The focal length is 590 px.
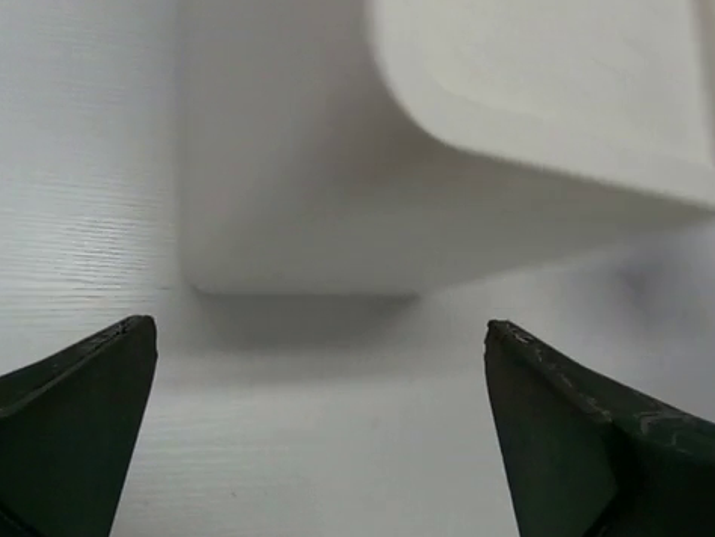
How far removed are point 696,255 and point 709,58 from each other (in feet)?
1.377

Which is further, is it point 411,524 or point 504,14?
point 411,524

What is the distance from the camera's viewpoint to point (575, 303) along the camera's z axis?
524 mm

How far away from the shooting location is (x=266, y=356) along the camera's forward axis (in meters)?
0.398

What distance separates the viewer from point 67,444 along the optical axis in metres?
0.101

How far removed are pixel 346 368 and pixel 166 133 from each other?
0.204 meters

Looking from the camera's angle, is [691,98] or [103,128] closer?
[691,98]

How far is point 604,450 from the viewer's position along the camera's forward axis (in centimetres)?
8.3

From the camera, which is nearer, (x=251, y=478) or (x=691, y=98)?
(x=691, y=98)

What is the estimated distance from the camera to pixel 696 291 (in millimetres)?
595

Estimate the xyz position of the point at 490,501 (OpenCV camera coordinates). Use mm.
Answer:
(101, 177, 452)

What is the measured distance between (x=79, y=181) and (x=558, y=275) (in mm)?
389

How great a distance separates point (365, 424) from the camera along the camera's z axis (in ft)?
1.379

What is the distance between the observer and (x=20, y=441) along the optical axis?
8.6 centimetres

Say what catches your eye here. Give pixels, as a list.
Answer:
- box [471,94]

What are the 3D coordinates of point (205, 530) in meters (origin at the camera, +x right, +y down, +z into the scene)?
(-0.094, 0.162, 0.363)

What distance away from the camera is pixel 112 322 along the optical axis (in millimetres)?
361

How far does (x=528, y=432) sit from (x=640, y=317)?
0.497 m
